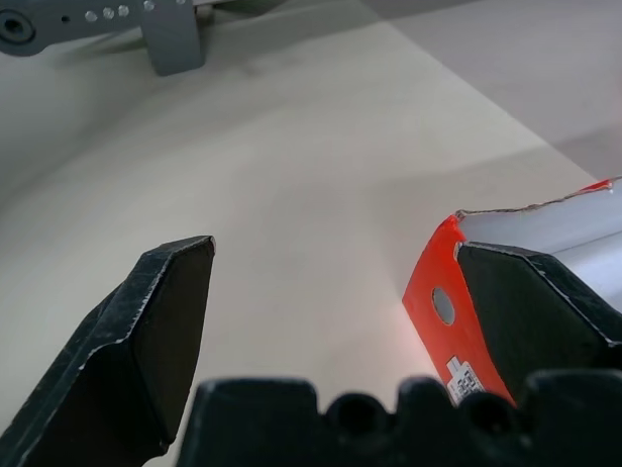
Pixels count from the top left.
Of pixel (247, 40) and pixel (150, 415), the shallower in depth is pixel (150, 415).
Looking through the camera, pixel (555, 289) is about 6.9 cm away.
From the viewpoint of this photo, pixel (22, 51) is 25.5 cm away.
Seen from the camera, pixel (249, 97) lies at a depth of 30.8 cm.
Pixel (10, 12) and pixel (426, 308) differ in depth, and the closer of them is pixel (426, 308).
